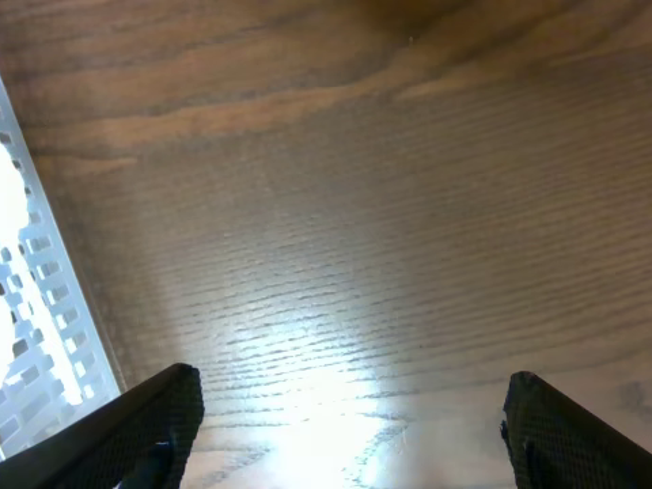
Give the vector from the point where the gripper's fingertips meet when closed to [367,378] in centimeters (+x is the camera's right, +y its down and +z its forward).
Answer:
(1.9, 4.3, 15.9)

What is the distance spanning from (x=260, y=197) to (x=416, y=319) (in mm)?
108

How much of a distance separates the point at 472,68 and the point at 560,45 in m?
0.04

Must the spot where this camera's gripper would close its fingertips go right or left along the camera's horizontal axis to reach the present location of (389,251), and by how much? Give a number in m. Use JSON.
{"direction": "right", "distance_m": 0.029}

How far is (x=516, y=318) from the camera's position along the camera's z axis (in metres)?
0.24

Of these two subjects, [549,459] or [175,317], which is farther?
[175,317]

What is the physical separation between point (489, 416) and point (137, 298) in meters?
0.21

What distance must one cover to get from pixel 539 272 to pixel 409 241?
73mm

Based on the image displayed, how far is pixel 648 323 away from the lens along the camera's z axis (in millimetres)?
232

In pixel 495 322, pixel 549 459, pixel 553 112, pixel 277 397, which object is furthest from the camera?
pixel 277 397

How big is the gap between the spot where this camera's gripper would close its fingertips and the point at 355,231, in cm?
14.7

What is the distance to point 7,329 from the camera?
213mm

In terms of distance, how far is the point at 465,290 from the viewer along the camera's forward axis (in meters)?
0.24

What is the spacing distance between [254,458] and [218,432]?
0.091 feet

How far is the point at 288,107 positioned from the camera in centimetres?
22.5

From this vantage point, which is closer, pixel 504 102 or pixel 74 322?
pixel 504 102

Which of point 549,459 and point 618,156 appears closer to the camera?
point 549,459

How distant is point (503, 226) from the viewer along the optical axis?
0.23 metres

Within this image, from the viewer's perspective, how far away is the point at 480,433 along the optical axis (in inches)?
10.05

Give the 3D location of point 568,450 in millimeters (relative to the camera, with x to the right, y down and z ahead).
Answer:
(39, 33, 68)

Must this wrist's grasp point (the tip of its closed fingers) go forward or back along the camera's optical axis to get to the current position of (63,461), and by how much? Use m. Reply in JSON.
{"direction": "back", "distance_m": 0.034}

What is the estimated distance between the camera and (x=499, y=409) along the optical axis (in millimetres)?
251

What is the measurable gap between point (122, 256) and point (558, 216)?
23.7cm

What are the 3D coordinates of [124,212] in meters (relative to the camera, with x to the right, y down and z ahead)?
(-0.109, -0.017, 0.245)

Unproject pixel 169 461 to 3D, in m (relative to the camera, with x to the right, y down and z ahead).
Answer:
(-0.030, 0.041, 0.085)

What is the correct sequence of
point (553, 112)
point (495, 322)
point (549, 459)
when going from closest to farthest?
point (549, 459)
point (553, 112)
point (495, 322)

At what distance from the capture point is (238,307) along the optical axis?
251 millimetres
